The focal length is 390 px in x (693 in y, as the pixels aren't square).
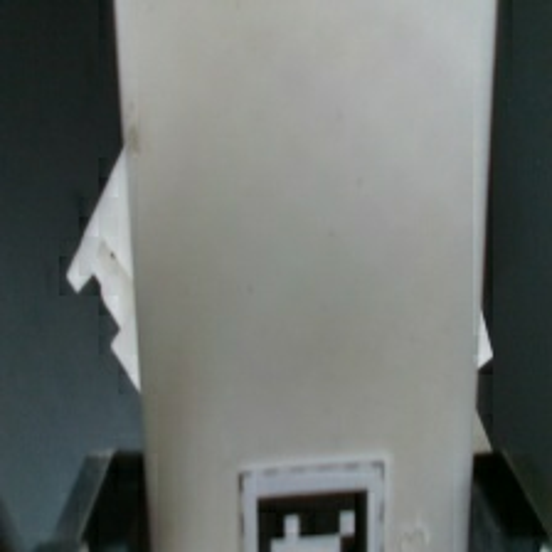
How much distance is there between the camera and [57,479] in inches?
11.15

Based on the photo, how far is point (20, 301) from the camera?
10.27 inches

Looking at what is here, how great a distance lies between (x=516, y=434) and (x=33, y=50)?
32.4cm

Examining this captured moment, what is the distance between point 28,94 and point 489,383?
299mm

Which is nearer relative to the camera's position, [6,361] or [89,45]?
[89,45]

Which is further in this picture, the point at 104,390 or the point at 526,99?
the point at 104,390

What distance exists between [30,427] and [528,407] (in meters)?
0.34

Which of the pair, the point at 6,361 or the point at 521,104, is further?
the point at 6,361

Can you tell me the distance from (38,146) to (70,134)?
0.074ft

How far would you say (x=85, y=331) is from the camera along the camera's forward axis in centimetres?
26.0

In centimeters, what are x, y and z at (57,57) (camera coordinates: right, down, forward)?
(-13.0, -7.0, 22.8)

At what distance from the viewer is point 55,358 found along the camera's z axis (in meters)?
0.27

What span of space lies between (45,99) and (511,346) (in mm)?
294

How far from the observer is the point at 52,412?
0.899 feet

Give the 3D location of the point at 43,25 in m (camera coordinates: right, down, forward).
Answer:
(-0.137, -0.080, 0.226)

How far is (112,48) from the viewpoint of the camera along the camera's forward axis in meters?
0.22

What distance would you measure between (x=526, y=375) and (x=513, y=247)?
1.92 inches

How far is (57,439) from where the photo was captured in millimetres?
278

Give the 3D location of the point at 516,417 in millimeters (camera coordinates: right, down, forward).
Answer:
(150, 52, 247)

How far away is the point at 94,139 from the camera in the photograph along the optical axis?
0.23 metres

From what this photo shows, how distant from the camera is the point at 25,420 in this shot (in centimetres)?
27.8
